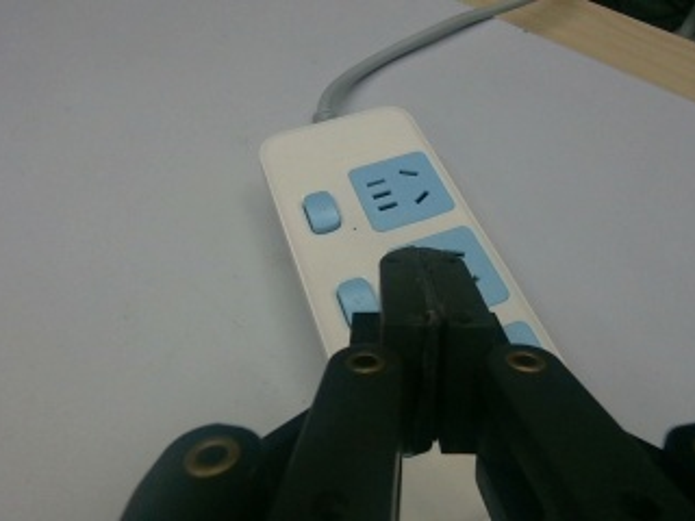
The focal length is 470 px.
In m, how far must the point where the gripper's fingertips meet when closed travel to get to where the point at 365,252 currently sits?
0.062

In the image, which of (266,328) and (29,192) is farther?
(29,192)

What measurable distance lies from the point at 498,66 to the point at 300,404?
22.3 cm

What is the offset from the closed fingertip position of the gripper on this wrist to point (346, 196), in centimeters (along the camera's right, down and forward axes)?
(-1.6, -3.2, 7.5)

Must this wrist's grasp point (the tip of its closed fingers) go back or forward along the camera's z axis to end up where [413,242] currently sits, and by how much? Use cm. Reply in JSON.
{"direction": "forward", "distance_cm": 6.2}

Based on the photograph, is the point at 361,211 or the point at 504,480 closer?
the point at 504,480

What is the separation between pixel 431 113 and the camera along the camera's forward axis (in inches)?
9.99

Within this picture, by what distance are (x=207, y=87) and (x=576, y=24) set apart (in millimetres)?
256

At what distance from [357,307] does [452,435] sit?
8.4 centimetres

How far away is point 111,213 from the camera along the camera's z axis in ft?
0.742

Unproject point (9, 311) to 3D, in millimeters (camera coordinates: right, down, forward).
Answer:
(-137, 21, 200)

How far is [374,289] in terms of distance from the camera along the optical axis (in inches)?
6.41

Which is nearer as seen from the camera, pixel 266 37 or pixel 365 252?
pixel 365 252

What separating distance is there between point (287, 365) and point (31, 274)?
12.1cm

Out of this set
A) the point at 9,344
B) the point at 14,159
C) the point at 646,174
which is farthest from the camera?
the point at 14,159

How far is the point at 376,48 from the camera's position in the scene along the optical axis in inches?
11.31

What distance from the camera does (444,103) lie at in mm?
258

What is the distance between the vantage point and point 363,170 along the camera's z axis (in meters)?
0.193

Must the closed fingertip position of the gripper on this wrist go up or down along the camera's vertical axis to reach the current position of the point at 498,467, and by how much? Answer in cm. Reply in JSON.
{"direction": "down", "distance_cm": 2.4}

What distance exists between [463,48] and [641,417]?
22.5 centimetres

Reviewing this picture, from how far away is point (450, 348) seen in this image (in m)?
0.073

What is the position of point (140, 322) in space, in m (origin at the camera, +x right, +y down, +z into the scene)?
(-0.083, 0.025, 0.195)

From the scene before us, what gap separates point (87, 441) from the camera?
0.170 metres

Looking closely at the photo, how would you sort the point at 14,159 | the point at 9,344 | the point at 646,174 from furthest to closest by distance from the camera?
the point at 14,159 → the point at 646,174 → the point at 9,344

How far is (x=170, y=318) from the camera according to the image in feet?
0.640

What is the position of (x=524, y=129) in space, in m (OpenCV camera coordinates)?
(0.094, -0.070, 0.245)

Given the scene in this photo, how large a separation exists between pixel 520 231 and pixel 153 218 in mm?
168
